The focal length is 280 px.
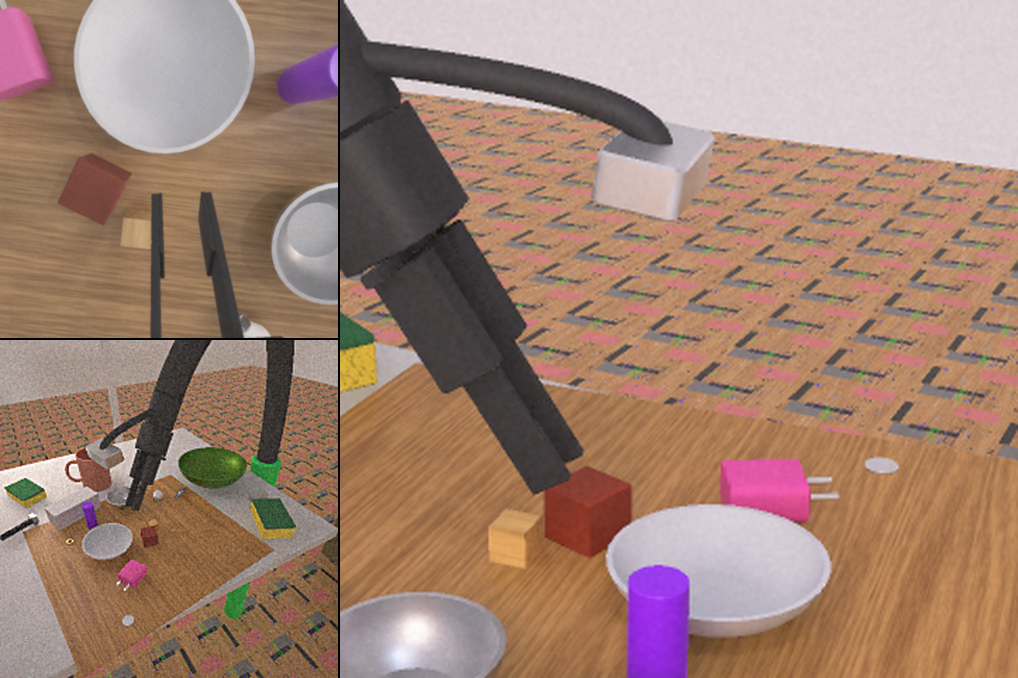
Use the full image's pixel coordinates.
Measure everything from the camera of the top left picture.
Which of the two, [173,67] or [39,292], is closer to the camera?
[173,67]

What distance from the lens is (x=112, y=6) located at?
172 millimetres

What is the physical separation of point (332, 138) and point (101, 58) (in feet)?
0.550

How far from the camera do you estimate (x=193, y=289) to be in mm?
219

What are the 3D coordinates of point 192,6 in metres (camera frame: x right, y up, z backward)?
(0.015, 0.102, -0.177)

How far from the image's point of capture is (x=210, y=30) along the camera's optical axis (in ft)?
0.595

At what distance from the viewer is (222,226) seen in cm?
21.1

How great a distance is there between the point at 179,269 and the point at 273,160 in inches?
4.24

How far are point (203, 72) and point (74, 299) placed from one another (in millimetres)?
196

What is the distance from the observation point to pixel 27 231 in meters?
0.213

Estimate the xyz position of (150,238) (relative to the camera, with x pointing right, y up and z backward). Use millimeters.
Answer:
(-13, -47, -192)

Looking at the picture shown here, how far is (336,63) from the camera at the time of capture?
0.426 ft

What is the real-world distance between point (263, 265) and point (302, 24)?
0.567ft

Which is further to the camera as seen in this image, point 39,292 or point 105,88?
point 39,292

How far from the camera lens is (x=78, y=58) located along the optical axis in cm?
16.9

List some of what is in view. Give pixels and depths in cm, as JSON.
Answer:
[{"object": "bulb", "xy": [251, 327], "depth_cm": 20.6}, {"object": "cube", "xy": [137, 228], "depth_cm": 19.1}, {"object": "cylinder", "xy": [333, 72], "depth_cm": 13.1}, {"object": "charger", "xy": [5, 52], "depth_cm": 17.1}, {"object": "bowl", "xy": [164, 70], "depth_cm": 19.0}]

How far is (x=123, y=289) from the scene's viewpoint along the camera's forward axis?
0.220m
